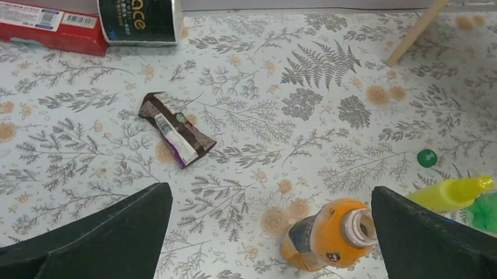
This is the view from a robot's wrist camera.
Should the camera swing right or left to carry the black jar at (137, 8) away from the centre of the view?
a) right
b) left
Answer: a) right
Sweeping a vertical line from the image's left edge toward its right, would it reach the orange bottle at (329, 233) before the snack wrapper at (177, 129)?
a) yes
b) no
Answer: b) no
If you listed the objects in the order a Hebrew reader scans a line, which comes first, the orange bottle at (329, 233) or the black jar at (137, 8)?
a) the orange bottle
b) the black jar
Answer: a) the orange bottle
